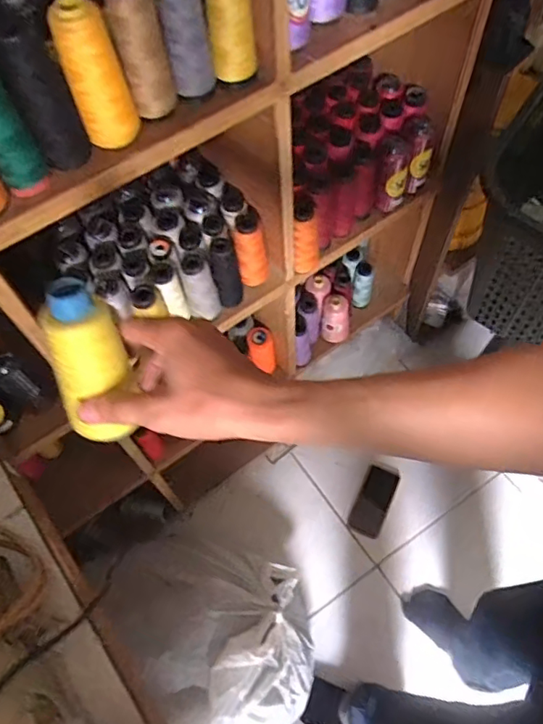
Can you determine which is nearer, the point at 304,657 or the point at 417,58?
the point at 417,58

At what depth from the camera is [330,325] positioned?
3.448 ft

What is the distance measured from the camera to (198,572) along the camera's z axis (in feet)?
3.45

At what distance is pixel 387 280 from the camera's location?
1189mm

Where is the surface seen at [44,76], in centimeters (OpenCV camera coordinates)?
(-17.5, -22.0, 43.4)

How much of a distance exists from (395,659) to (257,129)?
1545 millimetres

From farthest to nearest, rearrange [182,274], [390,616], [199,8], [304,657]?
[390,616] > [304,657] > [182,274] > [199,8]

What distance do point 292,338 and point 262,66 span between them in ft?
1.83

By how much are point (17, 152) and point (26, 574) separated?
423 millimetres

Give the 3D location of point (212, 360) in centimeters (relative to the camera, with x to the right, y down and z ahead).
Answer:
(-3.6, -0.1, 33.0)

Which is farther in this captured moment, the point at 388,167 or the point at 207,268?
the point at 388,167

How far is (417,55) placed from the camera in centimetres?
82.6

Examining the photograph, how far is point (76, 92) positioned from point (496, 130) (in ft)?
2.53

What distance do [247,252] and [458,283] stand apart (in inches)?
29.92

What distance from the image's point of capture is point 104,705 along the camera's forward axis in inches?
20.25

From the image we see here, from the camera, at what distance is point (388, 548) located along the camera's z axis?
1.26 m

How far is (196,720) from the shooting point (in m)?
0.86

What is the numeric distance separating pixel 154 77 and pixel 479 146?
719 mm

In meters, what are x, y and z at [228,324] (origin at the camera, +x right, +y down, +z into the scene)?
(-0.064, -0.055, 0.813)

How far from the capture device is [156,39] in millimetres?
466

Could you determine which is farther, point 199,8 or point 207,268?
point 207,268

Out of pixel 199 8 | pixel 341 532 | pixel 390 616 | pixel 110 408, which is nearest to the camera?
pixel 110 408

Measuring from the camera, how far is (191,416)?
0.32 metres
